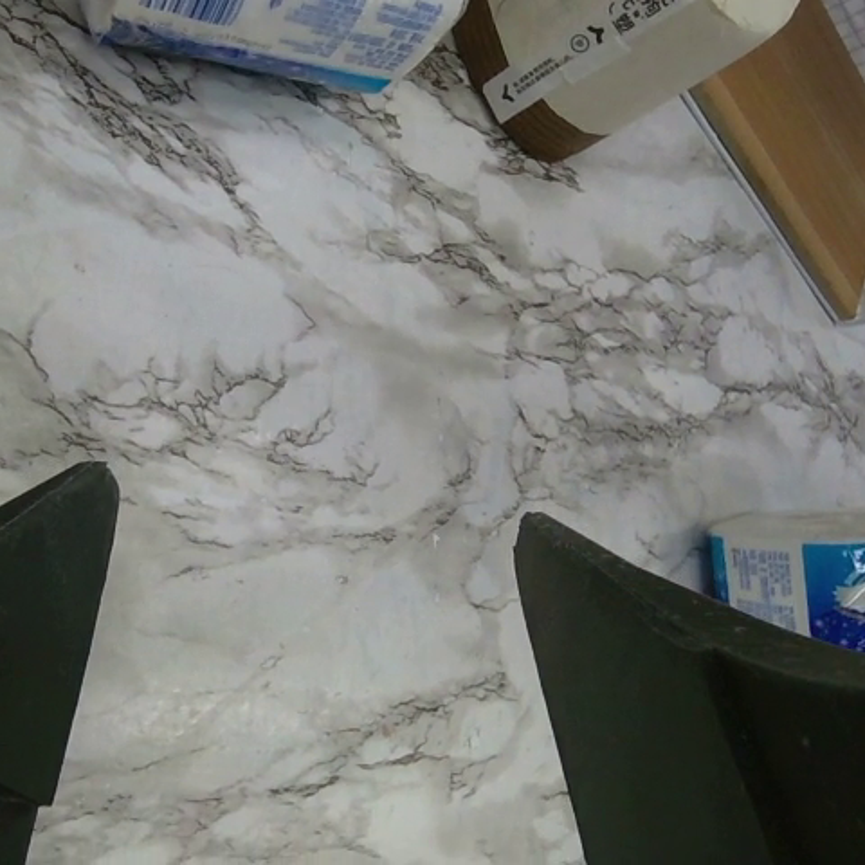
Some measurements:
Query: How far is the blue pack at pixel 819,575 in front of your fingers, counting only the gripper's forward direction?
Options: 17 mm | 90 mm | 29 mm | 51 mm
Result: 90 mm
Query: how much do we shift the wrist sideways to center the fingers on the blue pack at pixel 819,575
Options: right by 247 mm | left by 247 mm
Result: right by 247 mm
